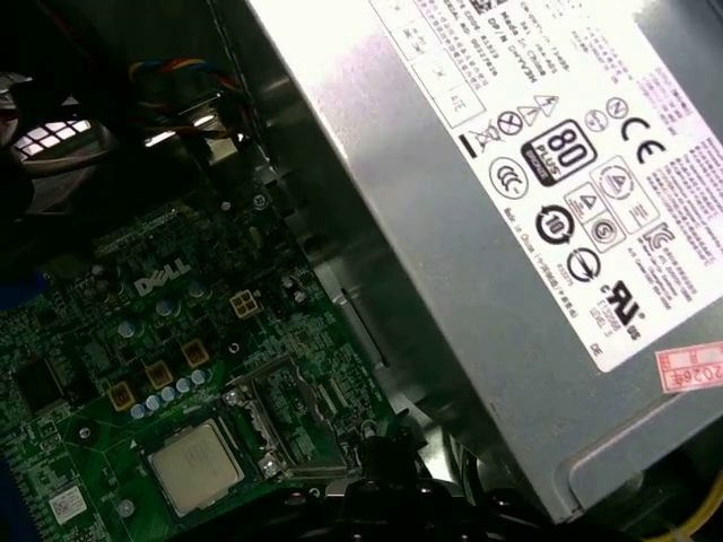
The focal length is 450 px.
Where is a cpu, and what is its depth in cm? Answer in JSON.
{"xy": [200, 464], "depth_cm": 19.5}
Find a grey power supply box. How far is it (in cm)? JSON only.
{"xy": [485, 260], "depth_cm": 7.5}
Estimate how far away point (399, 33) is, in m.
0.079
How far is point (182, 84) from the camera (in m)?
0.167
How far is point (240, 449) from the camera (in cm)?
19.9
